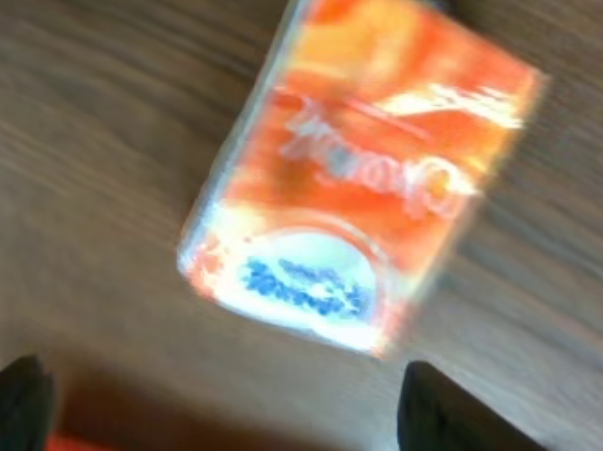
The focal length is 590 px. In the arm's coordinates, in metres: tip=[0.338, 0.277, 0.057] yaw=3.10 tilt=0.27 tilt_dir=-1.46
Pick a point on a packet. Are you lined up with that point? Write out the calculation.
Packet: pixel (392, 103)
Where the gripper would land: (231, 267)
Gap right in the picture ≈ 0.032 m
Gap up in the picture ≈ 0.045 m
Picture right, in the arm's axes = (cos(yaw), sin(yaw)) = (cos(3.10), sin(3.10)) = (-0.999, 0.042)
Picture up, in the arm's axes = (-sin(yaw), cos(yaw)) = (-0.042, -0.999)
Move = gap right × picture right + gap up × picture up = 0.032 × (-0.999, 0.042) + 0.045 × (-0.042, -0.999) = (-0.034, -0.044) m
Goal = tip + move = (0.338, 0.277) + (-0.034, -0.044) = (0.304, 0.233) m
Distance to move = √((-0.034)² + (-0.044)²) = 0.056 m
Lined up (within 0.02 m)? 0.056 ≥ 0.02, so no
